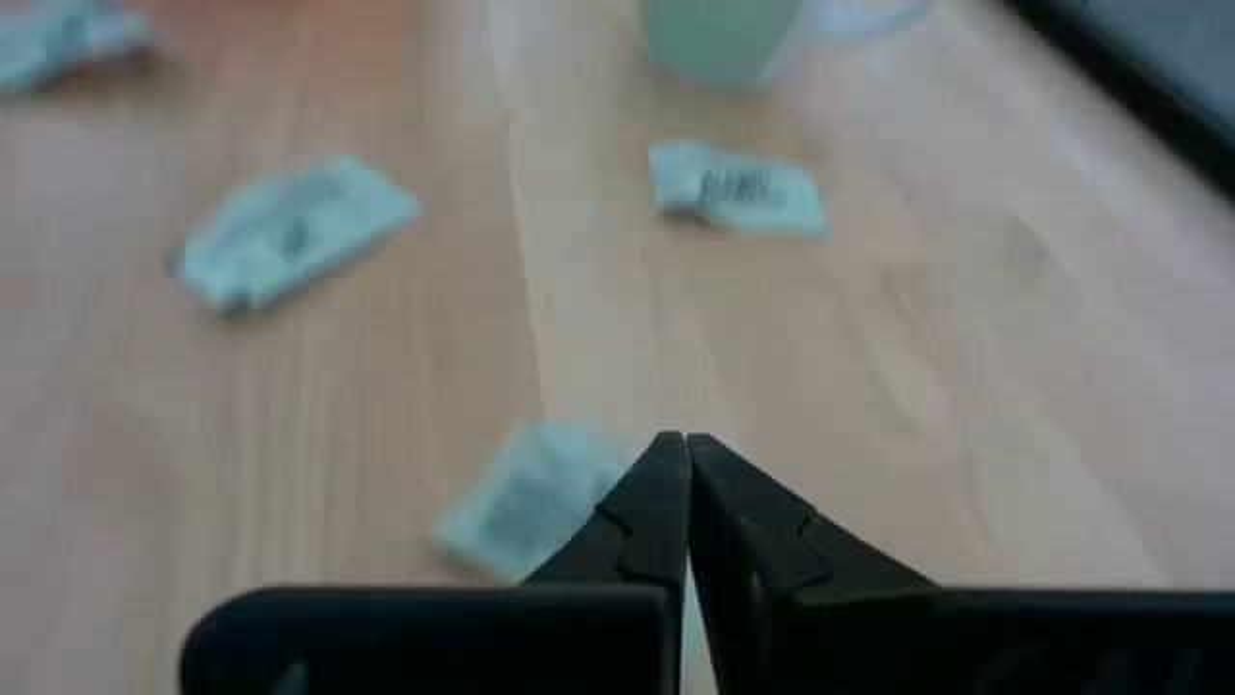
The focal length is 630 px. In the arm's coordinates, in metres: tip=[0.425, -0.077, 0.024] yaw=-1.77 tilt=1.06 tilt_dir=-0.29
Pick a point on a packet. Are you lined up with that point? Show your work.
Packet: at (518, 500)
Going straight down, the gripper lands at: (646, 533)
Gap right in the image ≈ -0.028 m
Gap up in the image ≈ 0.006 m
Image right, in the arm's axes = (cos(yaw), sin(yaw)) = (cos(-1.77), sin(-1.77)) = (-0.198, -0.980)
Image up, in the arm's axes = (-sin(yaw), cos(yaw)) = (0.980, -0.198)
Move = gap right × image right + gap up × image up = -0.028 × (-0.198, -0.980) + 0.006 × (0.980, -0.198) = (0.011, 0.026) m
Target = tip + move = (0.425, -0.077) + (0.011, 0.026) = (0.436, -0.051) m
Length of the move = √(0.011² + 0.026²) = 0.028 m
Lined up (within 0.02 m)? 0.028 ≥ 0.02, so no
